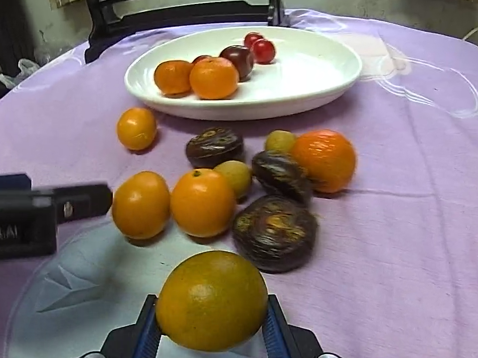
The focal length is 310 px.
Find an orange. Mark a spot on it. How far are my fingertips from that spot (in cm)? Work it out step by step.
Where the fingertips would meet: at (215, 309), depth ~ 12.9 cm
Orange: at (204, 199), depth ~ 16.3 cm
Forward = object depth - fingertip depth = 16.3 - 12.9 = 3.4 cm
Right of the fingertips ~ -0.6 cm
Down from the fingertips ~ -5.0 cm
Straight-line distance = sqrt(forward**2 + right**2 + down**2) = sqrt(3.4**2 + (-0.6)**2 + (-5.0)**2) = 6.1 cm
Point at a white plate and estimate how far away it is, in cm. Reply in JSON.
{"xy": [311, 69], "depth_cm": 30.6}
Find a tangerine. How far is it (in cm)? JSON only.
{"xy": [215, 76], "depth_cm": 25.5}
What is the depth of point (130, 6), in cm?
101.5
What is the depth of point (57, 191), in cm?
12.7
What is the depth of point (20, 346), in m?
0.149
